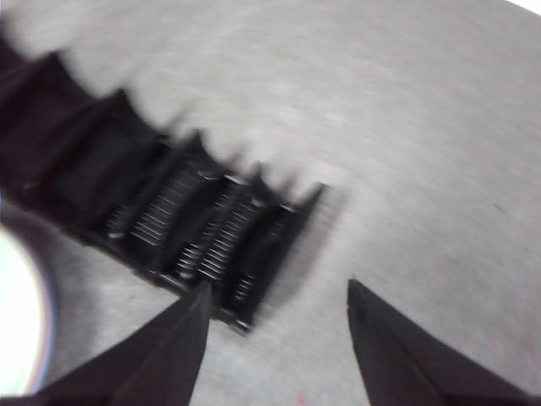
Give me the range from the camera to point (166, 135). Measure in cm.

~34.8 centimeters.

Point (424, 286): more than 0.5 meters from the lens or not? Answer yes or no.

No.

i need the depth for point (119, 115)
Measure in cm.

~31.4 centimeters.

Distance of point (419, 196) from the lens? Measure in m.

~0.369 meters.

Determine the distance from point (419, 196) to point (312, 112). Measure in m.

~0.137 meters.

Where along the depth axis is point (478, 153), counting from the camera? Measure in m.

~0.393 meters.

